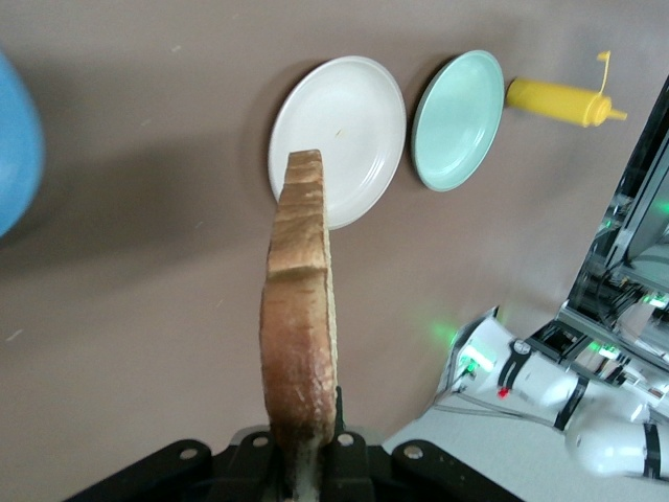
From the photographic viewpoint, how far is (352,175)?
517mm

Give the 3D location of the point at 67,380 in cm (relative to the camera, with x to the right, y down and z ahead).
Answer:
(-27.3, 12.6, 40.5)

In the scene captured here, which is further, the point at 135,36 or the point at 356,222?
the point at 356,222

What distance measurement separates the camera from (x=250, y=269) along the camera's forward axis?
494 mm

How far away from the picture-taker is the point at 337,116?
1.513ft

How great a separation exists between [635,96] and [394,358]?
0.961 meters

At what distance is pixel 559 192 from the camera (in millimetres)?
1033

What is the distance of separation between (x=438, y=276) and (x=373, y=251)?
230mm

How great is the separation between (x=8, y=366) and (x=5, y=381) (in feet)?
0.053

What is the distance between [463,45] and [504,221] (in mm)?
441

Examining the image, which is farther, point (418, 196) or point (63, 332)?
point (418, 196)

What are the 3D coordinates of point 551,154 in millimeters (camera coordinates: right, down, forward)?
(476, -226, 897)

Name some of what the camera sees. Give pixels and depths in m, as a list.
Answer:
- slice (301, 325): 0.098 m
- beige plate (339, 141): 0.478 m

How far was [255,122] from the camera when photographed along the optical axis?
413 mm

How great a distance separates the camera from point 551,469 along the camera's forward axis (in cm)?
126.3

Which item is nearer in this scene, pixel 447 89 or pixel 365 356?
pixel 447 89

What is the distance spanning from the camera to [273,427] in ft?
0.342

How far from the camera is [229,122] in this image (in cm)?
39.5
